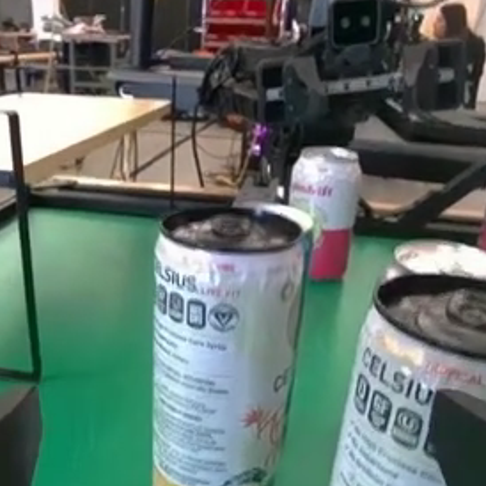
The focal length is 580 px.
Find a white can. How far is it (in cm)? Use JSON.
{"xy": [229, 261], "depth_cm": 19.3}
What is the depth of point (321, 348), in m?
0.46
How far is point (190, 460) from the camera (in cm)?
23.1
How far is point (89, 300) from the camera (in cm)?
51.9
